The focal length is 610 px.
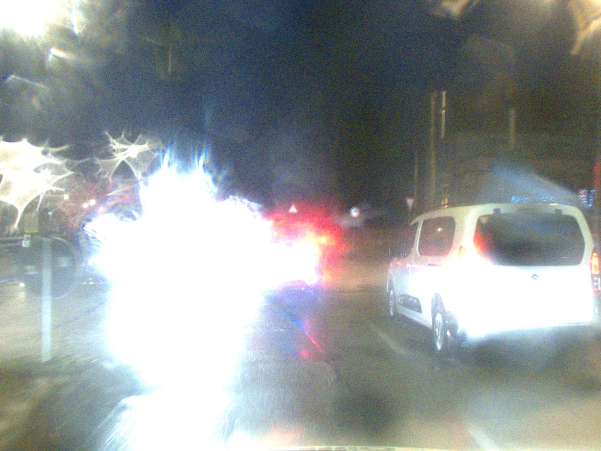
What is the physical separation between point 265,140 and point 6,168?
16286 millimetres

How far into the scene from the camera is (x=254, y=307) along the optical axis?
12.4 metres

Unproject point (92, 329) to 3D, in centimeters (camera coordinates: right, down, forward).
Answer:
(-356, 169, 1052)

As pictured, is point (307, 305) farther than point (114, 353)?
Yes

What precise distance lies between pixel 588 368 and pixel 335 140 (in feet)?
100

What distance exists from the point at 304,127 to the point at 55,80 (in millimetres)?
24466

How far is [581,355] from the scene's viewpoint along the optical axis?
616 cm

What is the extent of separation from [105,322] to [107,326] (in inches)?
18.7

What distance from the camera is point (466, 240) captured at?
626 centimetres

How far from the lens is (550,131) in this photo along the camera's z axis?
1672 inches

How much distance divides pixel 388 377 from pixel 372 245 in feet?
95.9

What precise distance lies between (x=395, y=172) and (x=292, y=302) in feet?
70.5

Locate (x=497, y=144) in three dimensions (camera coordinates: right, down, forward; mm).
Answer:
(13745, -5416, 41919)

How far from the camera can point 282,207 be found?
4978 cm

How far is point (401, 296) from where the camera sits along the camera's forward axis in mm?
9708

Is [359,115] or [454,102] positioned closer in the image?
[359,115]

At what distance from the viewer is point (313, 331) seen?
1241cm

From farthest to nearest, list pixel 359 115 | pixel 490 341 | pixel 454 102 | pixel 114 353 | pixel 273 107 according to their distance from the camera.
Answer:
pixel 454 102, pixel 273 107, pixel 359 115, pixel 114 353, pixel 490 341

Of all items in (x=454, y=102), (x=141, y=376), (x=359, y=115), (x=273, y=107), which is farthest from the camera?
(x=454, y=102)

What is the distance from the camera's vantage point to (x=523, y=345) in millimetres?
6164

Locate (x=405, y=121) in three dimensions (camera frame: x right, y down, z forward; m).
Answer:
(6.42, -6.01, 36.78)

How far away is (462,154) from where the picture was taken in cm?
4191
